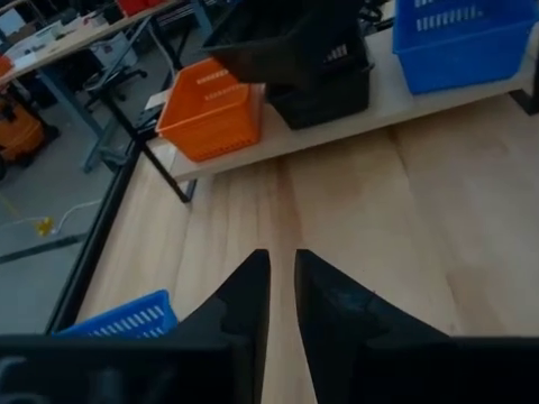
> So if I just push forward from here, do I pass within 3 cm of the black basket at pixel <285, 51>? (yes/no)
no
> how far do my fingers have to go to hit the orange basket at pixel <208, 124>, each way
About 6.2 cm to the left, 0.3 cm up and 31.1 cm forward.
> What's the image-vertical offset of the shelf board at pixel <398, 107> from the gripper's line in the wrist camera?
Should be 2.3 cm up.
> What is the current distance between the fingertips and the blue basket at pixel <459, 37>?
About 31.9 cm from the blue basket at pixel <459, 37>.
> How far ahead, along the approach direction, is the shelf board at pixel <398, 107> from the gripper fingers?
Roughly 29.4 cm.
